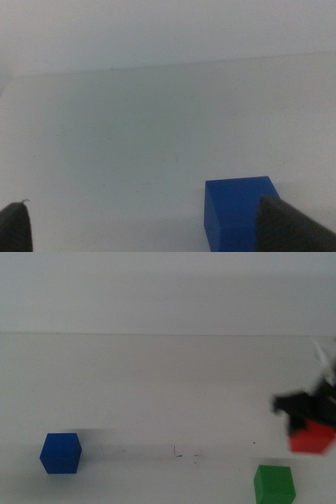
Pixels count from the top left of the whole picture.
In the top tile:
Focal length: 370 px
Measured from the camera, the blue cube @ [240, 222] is 26.0 centimetres away.
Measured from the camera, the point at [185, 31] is 60.2 centimetres away.
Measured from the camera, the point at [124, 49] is 60.8 centimetres away.
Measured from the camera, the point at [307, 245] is 8.9 centimetres away.
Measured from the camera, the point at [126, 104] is 52.0 centimetres away.
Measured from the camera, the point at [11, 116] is 50.2 centimetres away.
